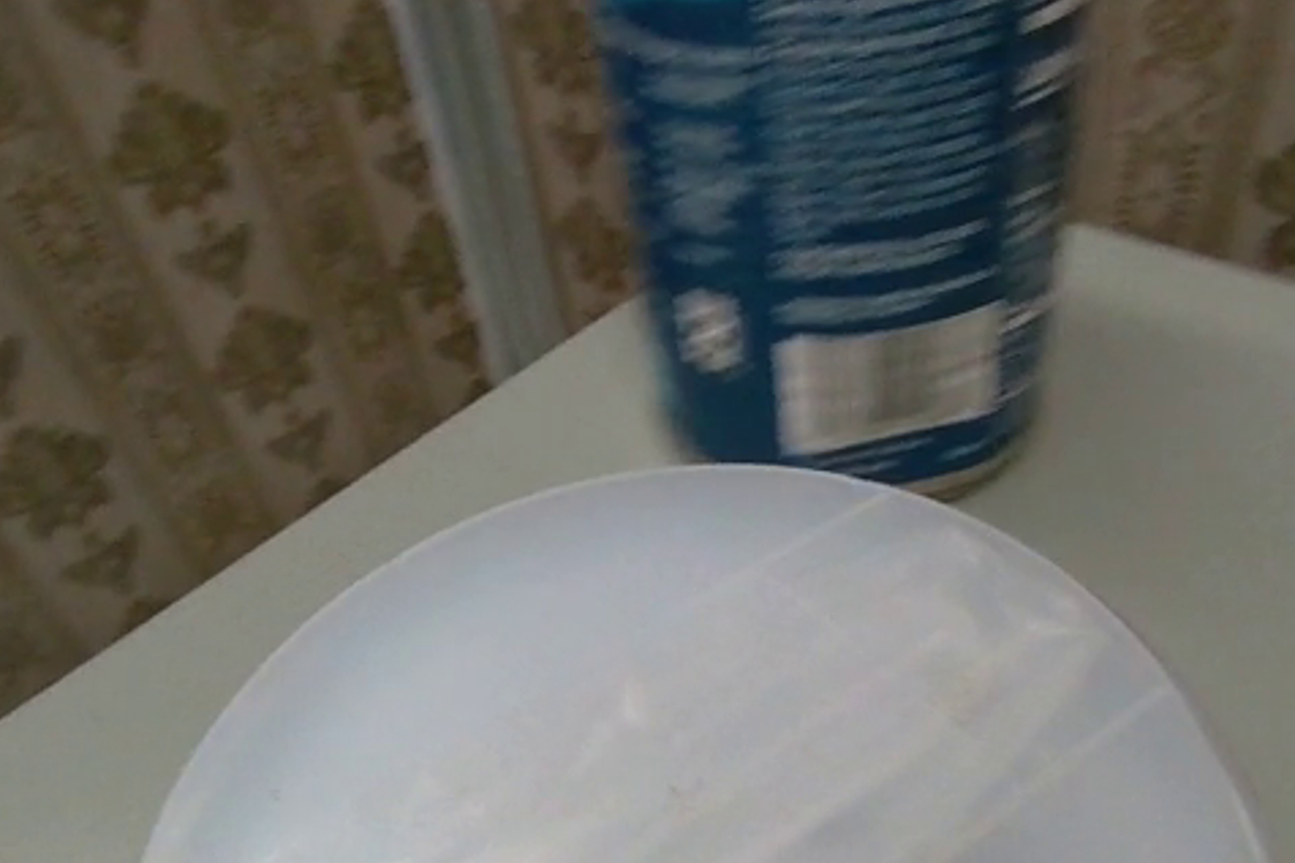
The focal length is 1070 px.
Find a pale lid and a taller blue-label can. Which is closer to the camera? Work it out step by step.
Pale lid: pixel (700, 837), depth ≈ 6.9 cm
Taller blue-label can: pixel (850, 183), depth ≈ 15.9 cm
Depths: 6.9 < 15.9
Closer: pale lid
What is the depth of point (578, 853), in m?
0.068
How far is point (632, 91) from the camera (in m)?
0.168
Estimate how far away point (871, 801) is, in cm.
6.9
